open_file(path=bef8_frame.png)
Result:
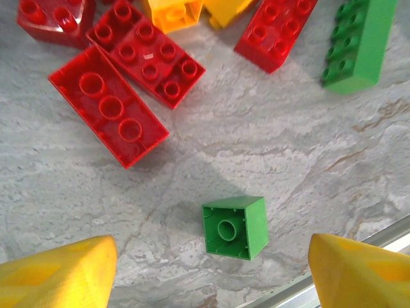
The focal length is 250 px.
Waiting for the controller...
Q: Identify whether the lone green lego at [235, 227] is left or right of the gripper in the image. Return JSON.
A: {"estimate": "right"}
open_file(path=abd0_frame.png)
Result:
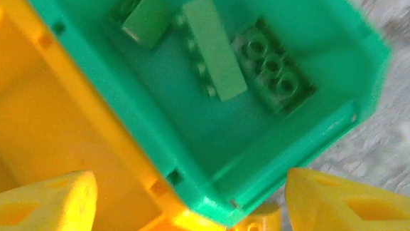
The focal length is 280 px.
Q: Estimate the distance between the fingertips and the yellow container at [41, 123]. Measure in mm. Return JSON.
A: {"estimate_mm": 159}
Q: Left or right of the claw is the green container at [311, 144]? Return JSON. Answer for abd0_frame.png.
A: {"estimate": "right"}
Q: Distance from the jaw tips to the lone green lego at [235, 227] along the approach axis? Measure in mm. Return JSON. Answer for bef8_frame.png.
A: {"estimate_mm": 49}
